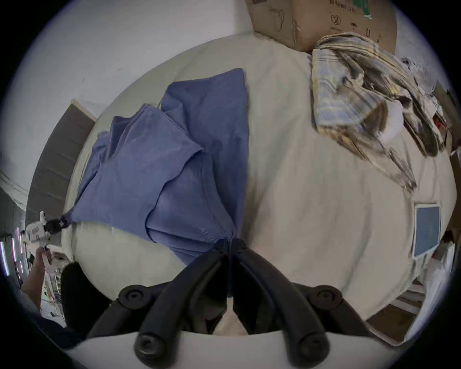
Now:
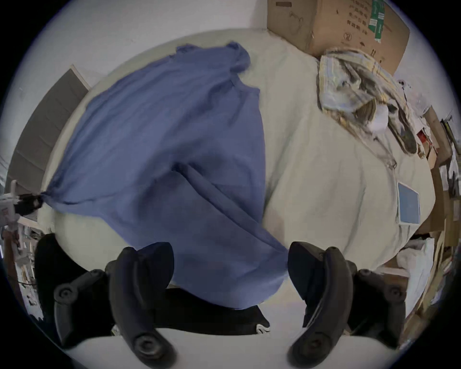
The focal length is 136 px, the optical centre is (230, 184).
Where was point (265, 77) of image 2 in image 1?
[247, 96]
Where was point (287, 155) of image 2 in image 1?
[263, 204]
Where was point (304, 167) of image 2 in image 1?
[284, 217]
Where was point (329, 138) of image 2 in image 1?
[324, 170]
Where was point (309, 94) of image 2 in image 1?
[302, 108]
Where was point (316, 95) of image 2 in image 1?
[309, 106]
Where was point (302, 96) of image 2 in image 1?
[292, 113]
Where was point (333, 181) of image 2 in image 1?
[324, 229]
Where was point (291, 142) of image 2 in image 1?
[269, 186]
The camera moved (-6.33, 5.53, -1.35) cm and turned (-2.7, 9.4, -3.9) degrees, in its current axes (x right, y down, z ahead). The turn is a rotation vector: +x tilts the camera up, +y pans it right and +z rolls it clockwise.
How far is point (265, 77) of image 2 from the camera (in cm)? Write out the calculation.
Same point in image 1: (247, 96)
Lens distortion: too large to triangulate
Depth by eye ≈ 21.8 cm
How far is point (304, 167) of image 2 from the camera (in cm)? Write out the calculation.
Same point in image 1: (284, 217)
Lens distortion: too large to triangulate
Depth by eye ≈ 16.0 cm
